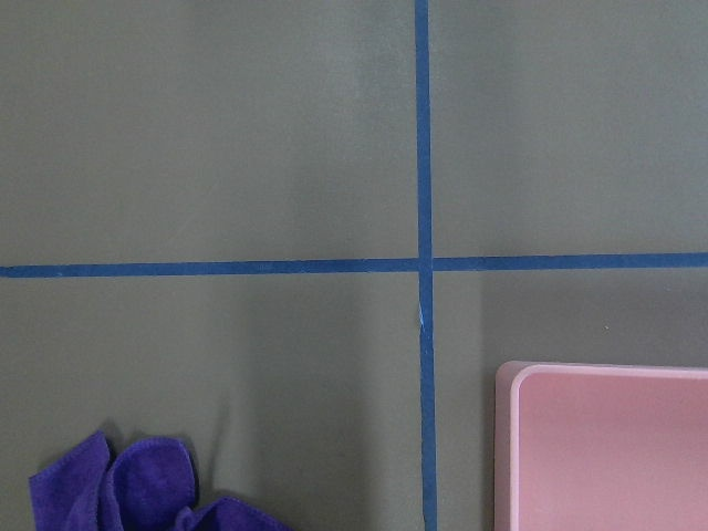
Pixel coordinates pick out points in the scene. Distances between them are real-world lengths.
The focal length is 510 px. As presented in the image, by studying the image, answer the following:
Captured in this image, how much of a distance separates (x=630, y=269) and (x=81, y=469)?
438mm

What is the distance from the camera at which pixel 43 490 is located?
15.20 inches

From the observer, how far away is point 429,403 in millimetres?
374

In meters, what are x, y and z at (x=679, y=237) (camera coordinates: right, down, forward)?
(0.232, -0.019, 0.365)

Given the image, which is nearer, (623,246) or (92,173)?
(623,246)

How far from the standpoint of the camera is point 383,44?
0.396 metres

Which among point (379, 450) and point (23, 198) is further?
point (23, 198)

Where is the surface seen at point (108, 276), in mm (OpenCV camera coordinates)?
(-195, 10, 405)

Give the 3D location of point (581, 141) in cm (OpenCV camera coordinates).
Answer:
(16.6, -9.0, 37.6)

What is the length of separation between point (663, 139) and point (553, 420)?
21.8cm

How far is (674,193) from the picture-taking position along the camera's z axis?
1.204 feet

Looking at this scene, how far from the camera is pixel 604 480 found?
1.155 ft

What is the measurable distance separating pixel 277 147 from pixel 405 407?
0.723ft

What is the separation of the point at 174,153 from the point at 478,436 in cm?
31.7

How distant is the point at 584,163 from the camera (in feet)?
1.230

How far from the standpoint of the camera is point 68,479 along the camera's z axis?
0.393 metres

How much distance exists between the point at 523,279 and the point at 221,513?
0.281 meters

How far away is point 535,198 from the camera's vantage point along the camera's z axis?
14.83 inches

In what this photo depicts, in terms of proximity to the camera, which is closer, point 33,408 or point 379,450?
point 379,450

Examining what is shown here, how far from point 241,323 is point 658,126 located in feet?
1.119

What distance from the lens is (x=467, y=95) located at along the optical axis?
38.7cm
